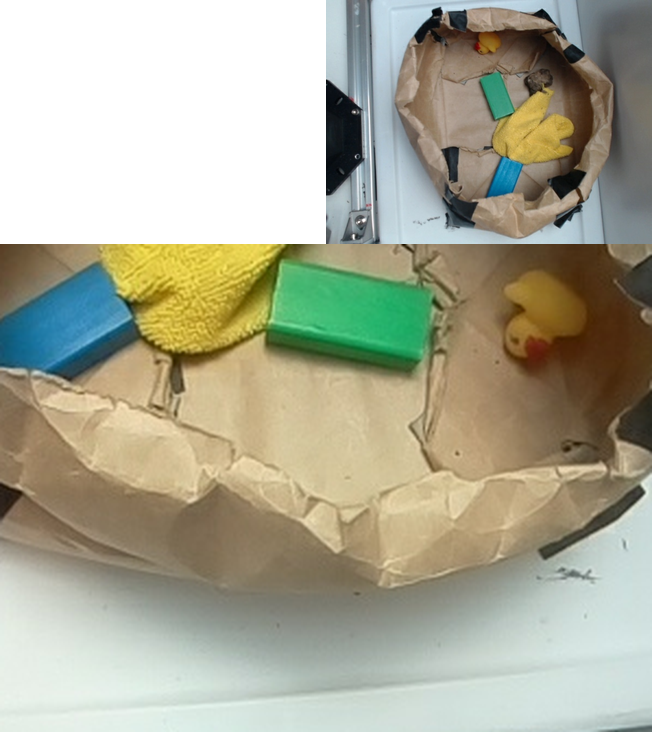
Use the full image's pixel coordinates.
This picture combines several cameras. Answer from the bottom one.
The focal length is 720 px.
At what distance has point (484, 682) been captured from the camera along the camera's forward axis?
0.935ft

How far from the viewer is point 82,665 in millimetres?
264

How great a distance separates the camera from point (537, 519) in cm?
20.4

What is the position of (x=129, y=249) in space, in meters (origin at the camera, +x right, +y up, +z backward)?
(-0.073, 0.090, -0.274)

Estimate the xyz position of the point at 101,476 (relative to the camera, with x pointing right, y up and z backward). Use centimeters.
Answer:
(-5.5, 0.4, -17.5)

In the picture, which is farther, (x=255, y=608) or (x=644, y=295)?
(x=255, y=608)

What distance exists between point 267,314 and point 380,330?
0.044 m

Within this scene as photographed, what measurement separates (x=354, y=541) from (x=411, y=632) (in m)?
0.106

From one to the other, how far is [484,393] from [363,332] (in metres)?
0.056

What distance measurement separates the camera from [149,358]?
0.286 m

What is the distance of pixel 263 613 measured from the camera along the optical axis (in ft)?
0.914

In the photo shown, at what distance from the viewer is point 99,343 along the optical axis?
10.82 inches

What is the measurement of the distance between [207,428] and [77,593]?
83 millimetres

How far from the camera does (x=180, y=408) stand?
286 mm

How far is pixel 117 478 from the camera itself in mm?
175

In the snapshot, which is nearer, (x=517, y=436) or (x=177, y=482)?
(x=177, y=482)

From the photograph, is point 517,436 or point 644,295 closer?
point 644,295
